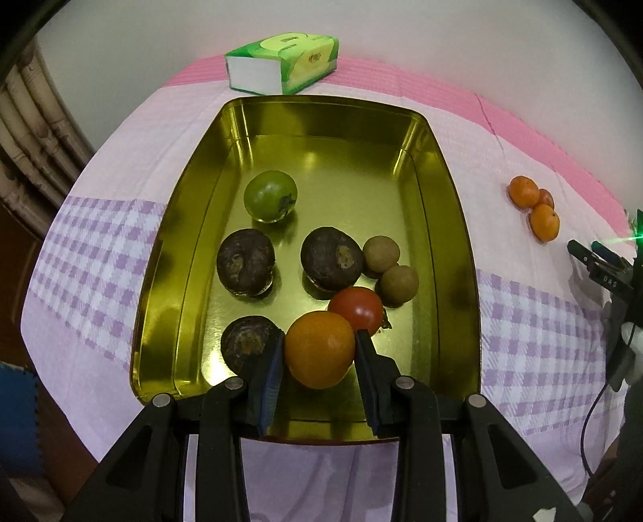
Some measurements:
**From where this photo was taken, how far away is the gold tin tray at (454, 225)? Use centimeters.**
13.6

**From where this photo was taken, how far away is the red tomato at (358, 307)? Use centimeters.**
13.0

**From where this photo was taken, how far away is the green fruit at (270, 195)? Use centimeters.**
14.9

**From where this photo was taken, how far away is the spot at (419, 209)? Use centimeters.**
18.6

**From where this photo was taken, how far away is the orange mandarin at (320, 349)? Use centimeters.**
10.3

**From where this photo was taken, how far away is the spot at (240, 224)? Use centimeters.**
17.2

